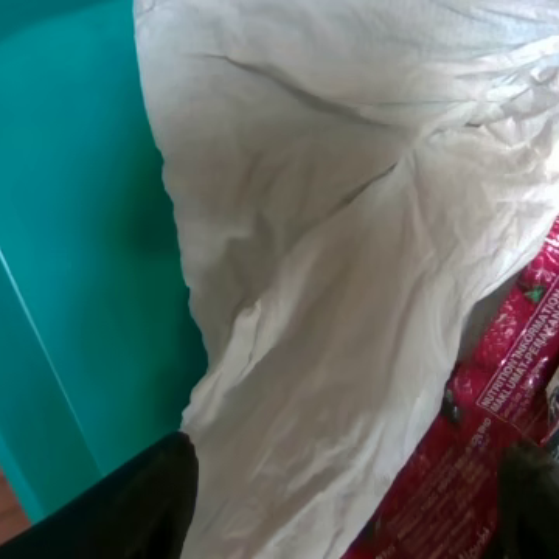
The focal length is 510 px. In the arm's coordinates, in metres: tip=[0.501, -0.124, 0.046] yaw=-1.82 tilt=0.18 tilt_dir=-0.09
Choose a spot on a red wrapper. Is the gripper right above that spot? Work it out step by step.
Red wrapper: at (432, 520)
Spot straight below the gripper: (345, 457)
Gap right in the image: about 0.020 m
Gap up in the image: about -0.031 m
Image right, in the arm's axes = (cos(yaw), sin(yaw)) = (cos(-1.82), sin(-1.82)) = (-0.247, -0.969)
Image up, in the arm's axes = (-sin(yaw), cos(yaw)) = (0.969, -0.247)
Move = gap right * image right + gap up * image up = 0.020 * (-0.247, -0.969) + (-0.031) * (0.969, -0.247) = (-0.035, -0.012) m
Goal = tip + move = (0.501, -0.124) + (-0.035, -0.012) = (0.466, -0.136) m
Length of the move = sqrt((-0.035)^2 + (-0.012)^2) = 0.037 m
Lined up (within 0.02 m)? 0.037 >= 0.02, so no
